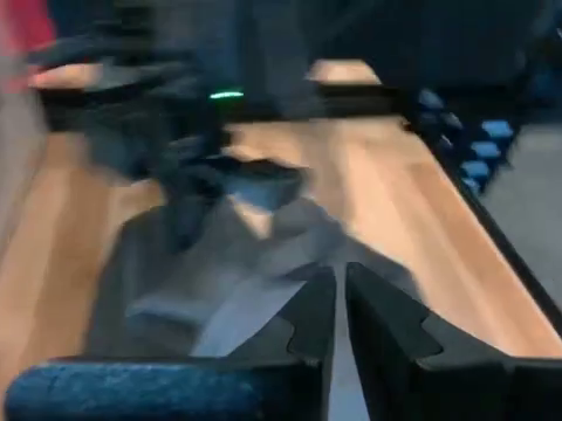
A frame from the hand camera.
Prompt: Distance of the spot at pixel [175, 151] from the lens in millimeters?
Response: 256 mm

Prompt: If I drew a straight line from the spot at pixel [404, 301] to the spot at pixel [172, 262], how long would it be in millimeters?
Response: 296 mm

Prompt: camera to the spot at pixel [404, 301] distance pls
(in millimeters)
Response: 77 mm

